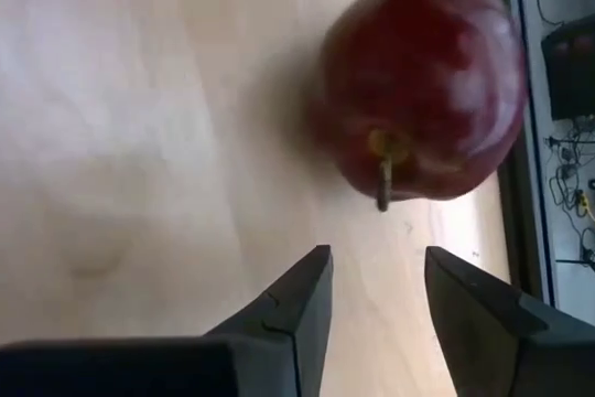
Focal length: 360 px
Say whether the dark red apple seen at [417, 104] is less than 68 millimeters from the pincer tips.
yep
